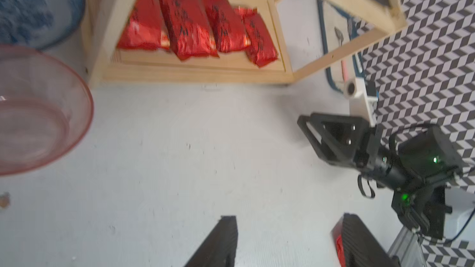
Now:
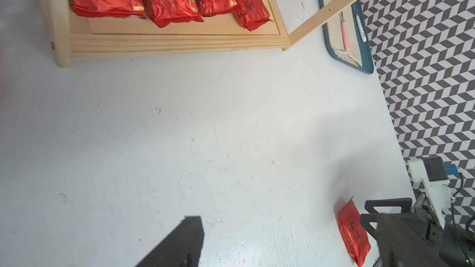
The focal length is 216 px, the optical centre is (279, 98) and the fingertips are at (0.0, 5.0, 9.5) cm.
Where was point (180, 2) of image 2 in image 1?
[201, 40]
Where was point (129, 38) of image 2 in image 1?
[154, 69]
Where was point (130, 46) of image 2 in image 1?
[153, 75]
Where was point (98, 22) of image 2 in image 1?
[128, 53]
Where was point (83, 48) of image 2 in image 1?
[114, 76]
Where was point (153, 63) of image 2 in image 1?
[172, 91]
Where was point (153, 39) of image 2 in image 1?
[174, 70]
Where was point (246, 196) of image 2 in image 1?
[258, 224]
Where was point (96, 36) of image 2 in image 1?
[125, 65]
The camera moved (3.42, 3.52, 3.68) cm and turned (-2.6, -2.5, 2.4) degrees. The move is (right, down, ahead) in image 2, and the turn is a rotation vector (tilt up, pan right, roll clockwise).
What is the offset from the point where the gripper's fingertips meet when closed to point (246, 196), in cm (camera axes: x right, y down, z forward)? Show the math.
Same point in image 1: (258, 224)
Lens distortion: small
With the camera's turn undone = (258, 224) rotated by (2.6, 2.5, -2.4) degrees = (273, 211)
Shift in x = 273 - 246 = 27 px
Pixels from centre = 273 - 279 = -6 px
Depth = (focal length * move right - pixels from centre * move ahead) / shift = (216 * 3.42 - (-6) * 3.68) / 27 = (738.72 - (-22.08)) / 27 = 760.8 / 27 = 28.2 cm
Right of the camera ~ -4.3 cm
Down from the camera ~ 12.0 cm
From the fingertips = (right, down, depth) - fingertips = (-4.3, 12.0, 28.2) - (0.0, 5.0, 9.5) = (-4.3, 7.0, 18.7) cm
Is that point where the fingertips would close? no
